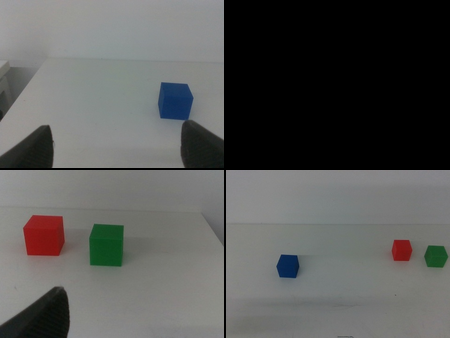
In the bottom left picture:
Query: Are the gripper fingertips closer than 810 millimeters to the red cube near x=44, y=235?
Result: yes
